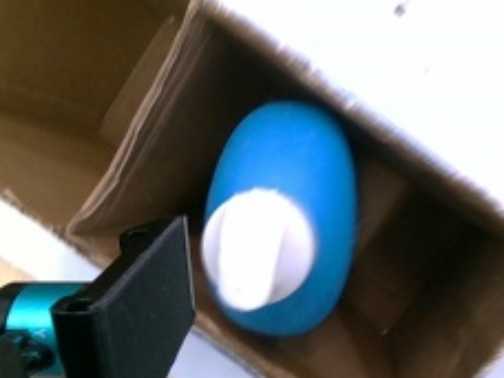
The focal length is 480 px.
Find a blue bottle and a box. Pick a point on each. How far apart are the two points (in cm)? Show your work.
Blue bottle: at (308, 180), depth ~ 15.6 cm
Box: at (51, 69), depth ~ 26.5 cm
Offset in the image plane ~ 16.3 cm
Depth offset = 26.5 - 15.6 = 10.9 cm
Straight-line distance = sqrt(offset in the image plane**2 + depth offset**2) = sqrt(16.3**2 + 10.9**2) = 19.6 cm
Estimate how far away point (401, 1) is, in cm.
31.5
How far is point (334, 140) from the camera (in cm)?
17.5
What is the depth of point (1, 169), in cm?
18.9
